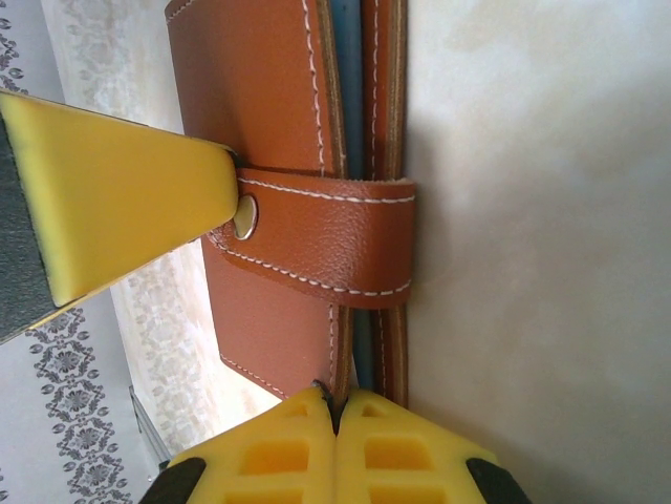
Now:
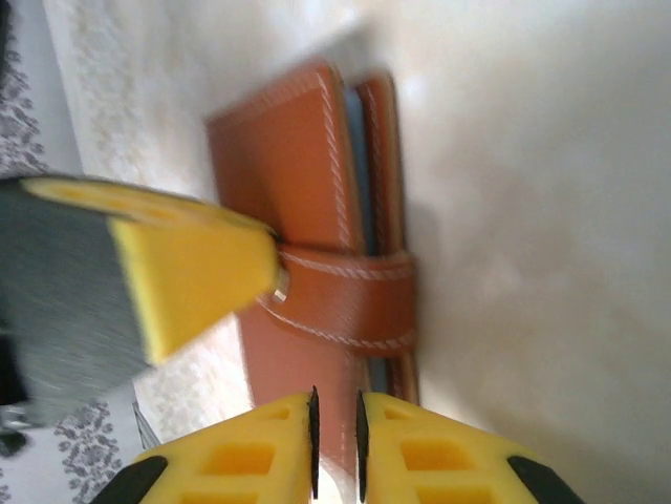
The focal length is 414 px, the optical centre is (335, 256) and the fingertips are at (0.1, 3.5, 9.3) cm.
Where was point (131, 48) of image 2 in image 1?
out of view
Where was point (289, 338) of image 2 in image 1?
[259, 283]
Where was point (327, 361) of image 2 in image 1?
[305, 313]
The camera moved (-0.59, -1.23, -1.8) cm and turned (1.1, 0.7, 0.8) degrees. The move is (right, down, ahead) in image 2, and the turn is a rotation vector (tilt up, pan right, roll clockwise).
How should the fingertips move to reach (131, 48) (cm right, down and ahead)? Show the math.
In image 1: out of view, so can't triangulate
Depth ≈ 24.4 cm
Right of the camera ≈ -12.2 cm
Down from the camera ≈ -12.4 cm
From the fingertips = (right, down, depth) - fingertips = (-12.2, -12.4, 24.4) - (0.1, 3.5, 9.3) = (-12.3, -15.9, 15.1) cm
If I closed now, would that point be between the fingertips? no
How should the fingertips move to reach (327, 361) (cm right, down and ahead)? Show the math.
In image 1: (305, 313)
Lens distortion: small
Corrected for the turn = (305, 313) rotated by (-1.1, -0.7, -0.8) degrees = (301, 322)
Parallax in y = 322 - 361 = -39 px
Pixels from centre = 322 - 256 = 66 px
Depth = (focal length · move down - pixels from centre · move ahead) / parallax = (414 · (-1.23) - 66 · (-1.8)) / (-39) = (-509.22 - (-118.8)) / (-39) = -390.42 / (-39) = 10.0 cm
Right of the camera = (x - centre x) · depth / focal length = (327 - 335) · 10.0 / 414 = -0.2 cm
Down from the camera = (y - centre y) · depth / focal length = (361 - 256) · 10.0 / 414 = 2.5 cm
From the fingertips = (right, down, depth) - fingertips = (-0.2, 2.5, 10.0) - (0.1, 3.5, 9.3) = (-0.3, -1.0, 0.7) cm
If I closed now, would that point be between the fingertips? maybe
